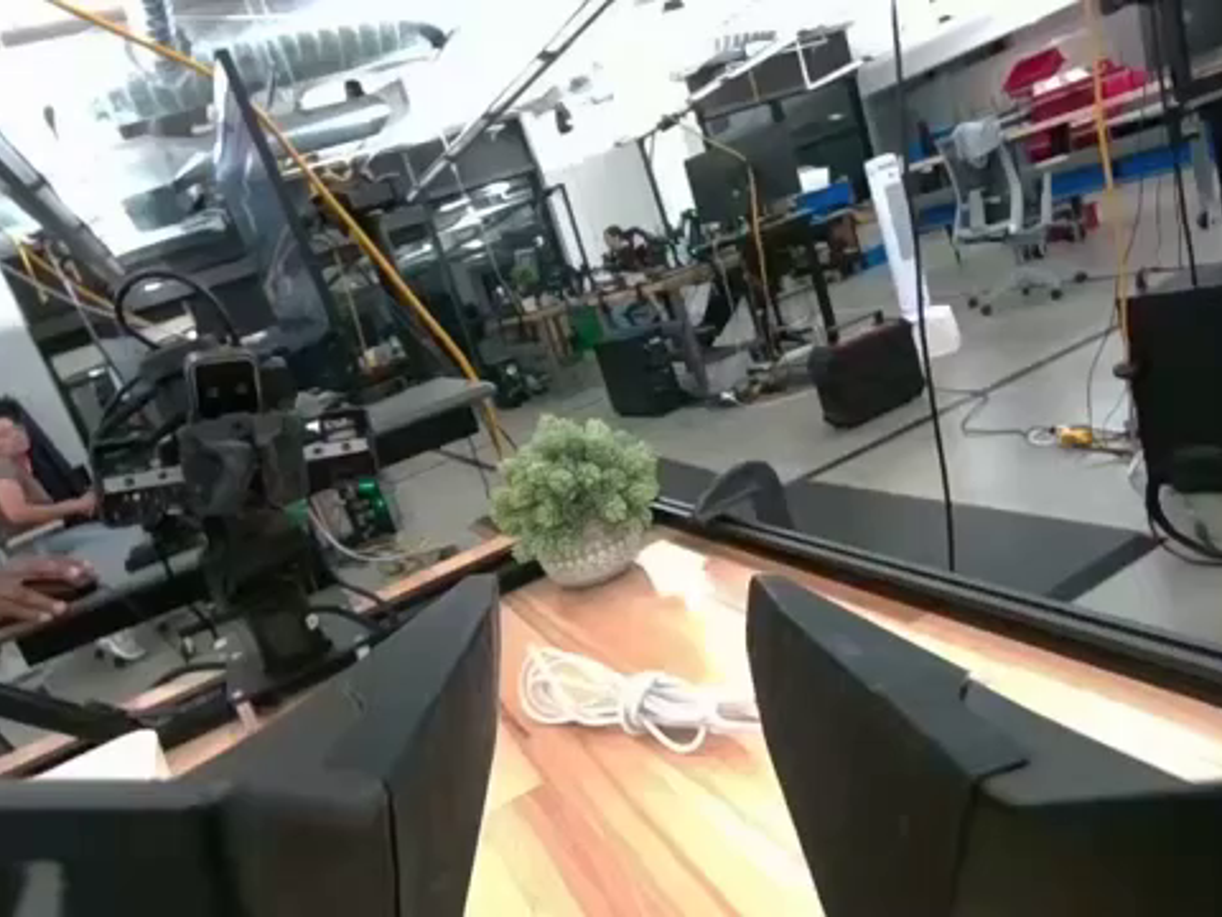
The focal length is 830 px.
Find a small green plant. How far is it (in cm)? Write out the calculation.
Location: (581, 475)
Edges: (500, 490), (655, 478)
Span in the image = sqrt((655 - 500)^2 + (490 - 478)^2) = 155 px
Physical span ≈ 13.2 cm
Distance = focal length * physical span / span in the image = 830 * 13.2 / 155 = 70.7 cm
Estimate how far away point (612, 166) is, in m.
5.29
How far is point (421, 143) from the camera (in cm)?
514.7
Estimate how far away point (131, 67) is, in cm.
394.0
